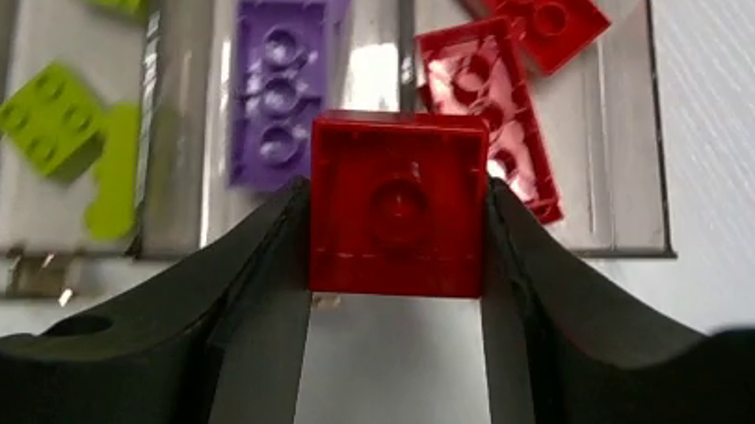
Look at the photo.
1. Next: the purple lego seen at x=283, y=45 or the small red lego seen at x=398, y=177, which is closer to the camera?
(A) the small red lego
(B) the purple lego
A
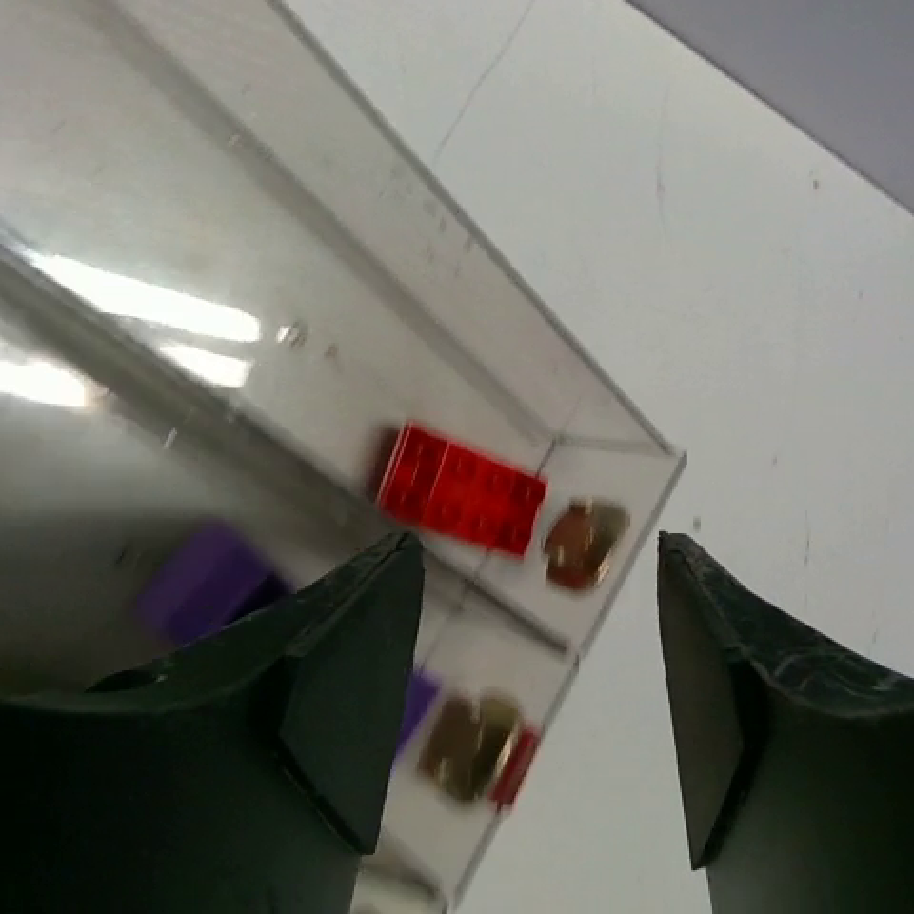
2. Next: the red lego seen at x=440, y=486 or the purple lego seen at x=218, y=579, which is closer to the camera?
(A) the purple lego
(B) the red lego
A
